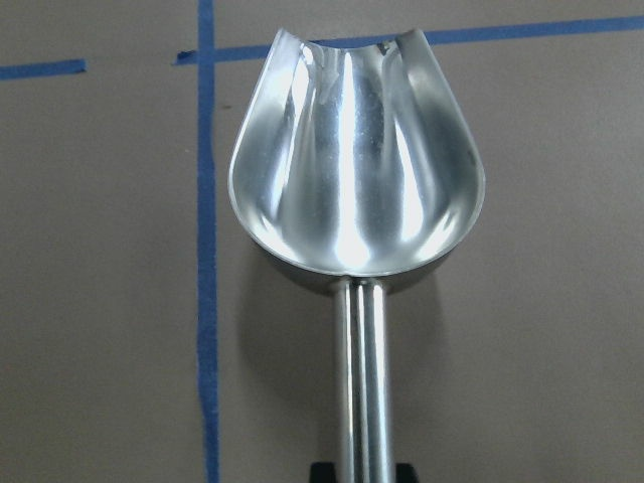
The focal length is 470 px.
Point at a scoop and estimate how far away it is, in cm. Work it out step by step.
Location: (356, 181)
Endpoints: (289, 274), (482, 199)
Apparent span = √((482 − 289)² + (274 − 199)²) = 207 px
Real span ≈ 8.8 cm
Distance from the camera = focal length × real span ÷ apparent span = 470 × 8.8 ÷ 207 = 20.0 cm
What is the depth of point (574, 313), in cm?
23.0
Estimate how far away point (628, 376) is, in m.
0.220
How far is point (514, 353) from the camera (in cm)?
22.3
